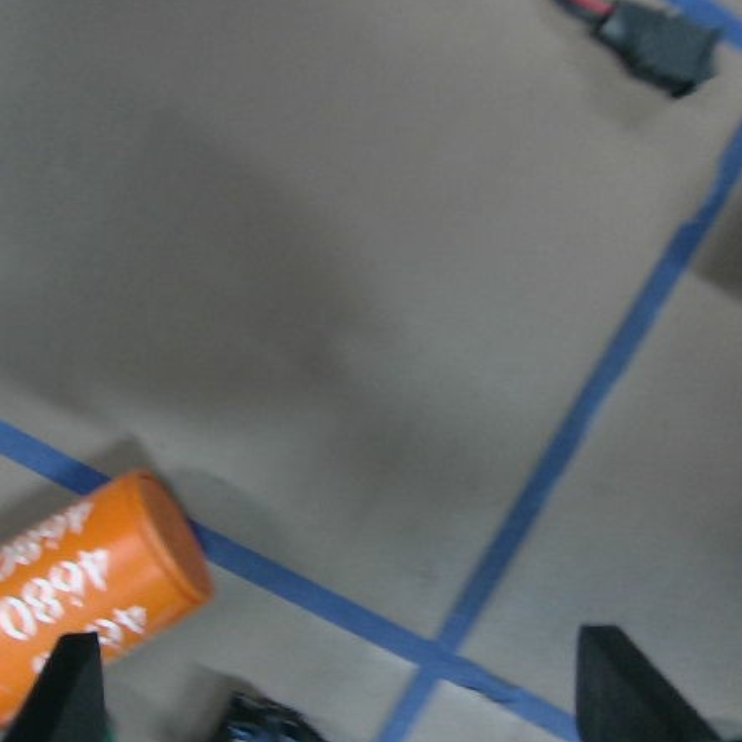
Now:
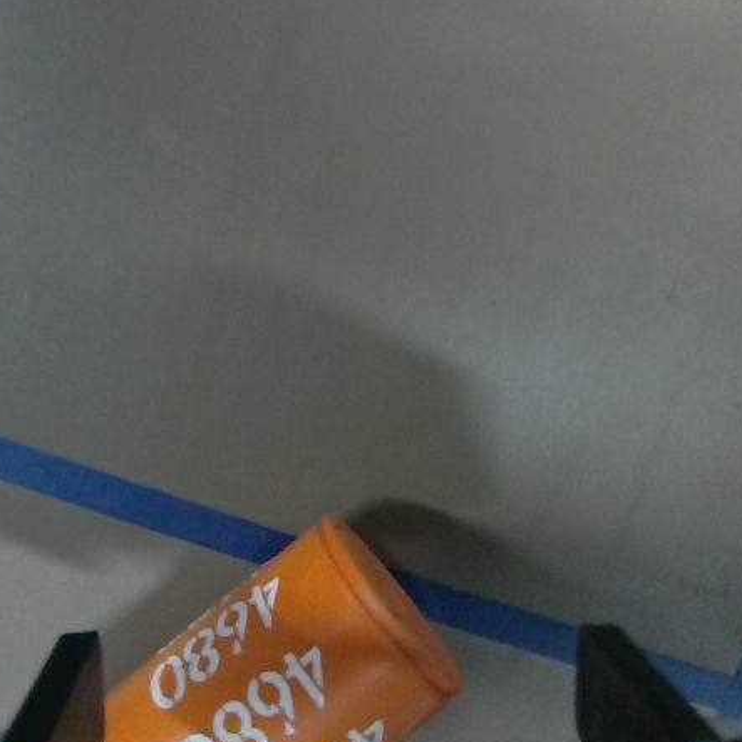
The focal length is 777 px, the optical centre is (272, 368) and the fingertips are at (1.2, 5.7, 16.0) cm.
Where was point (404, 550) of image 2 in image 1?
[198, 506]
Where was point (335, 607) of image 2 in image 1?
[124, 525]
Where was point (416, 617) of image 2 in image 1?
[193, 551]
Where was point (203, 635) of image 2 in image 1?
[29, 534]
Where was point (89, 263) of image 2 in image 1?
out of view
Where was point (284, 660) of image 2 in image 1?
[80, 555]
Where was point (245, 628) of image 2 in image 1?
[59, 532]
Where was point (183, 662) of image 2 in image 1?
[12, 550]
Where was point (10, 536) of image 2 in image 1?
out of view
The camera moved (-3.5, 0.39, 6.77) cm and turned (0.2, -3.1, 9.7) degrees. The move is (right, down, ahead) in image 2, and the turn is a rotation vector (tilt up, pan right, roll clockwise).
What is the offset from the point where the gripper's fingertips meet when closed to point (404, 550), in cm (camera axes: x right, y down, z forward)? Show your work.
Same point in image 1: (198, 506)
Lens distortion: small
Without the rotation = (198, 506) rotated by (-0.2, 3.1, -9.7) degrees = (264, 515)
Disparity in x = 264 - 404 = -140 px
Pixels from centre = 264 - 272 = -8 px
Depth = (focal length * move right - pixels from centre * move ahead) / disparity = (777 * (-3.5) - (-8) * 6.77) / (-140) = (-2719.5 - (-54.16)) / (-140) = -2665.34 / (-140) = 19.0 cm
Right of the camera = (x - centre x) * depth / focal length = (404 - 272) * 19.0 / 777 = 3.2 cm
Down from the camera = (y - centre y) * depth / focal length = (550 - 368) * 19.0 / 777 = 4.5 cm
From the fingertips = (right, down, depth) - fingertips = (3.2, 4.5, 19.0) - (1.2, 5.7, 16.0) = (2.0, -1.2, 3.0) cm
Between the fingers? no
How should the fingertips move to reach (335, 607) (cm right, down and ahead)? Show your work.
Same point in image 1: (124, 525)
Lens distortion: small
Without the rotation = (124, 525) rotated by (-0.2, 3.1, -9.7) degrees = (195, 546)
Disparity in x = 195 - 335 = -140 px
Pixels from centre = 195 - 272 = -77 px
Depth = (focal length * move right - pixels from centre * move ahead) / disparity = (777 * (-3.5) - (-77) * 6.77) / (-140) = (-2719.5 - (-521.29)) / (-140) = -2198.21 / (-140) = 15.7 cm
Right of the camera = (x - centre x) * depth / focal length = (335 - 272) * 15.7 / 777 = 1.3 cm
Down from the camera = (y - centre y) * depth / focal length = (607 - 368) * 15.7 / 777 = 4.8 cm
From the fingertips = (right, down, depth) - fingertips = (1.3, 4.8, 15.7) - (1.2, 5.7, 16.0) = (0.1, -0.9, -0.3) cm
Between the fingers? yes
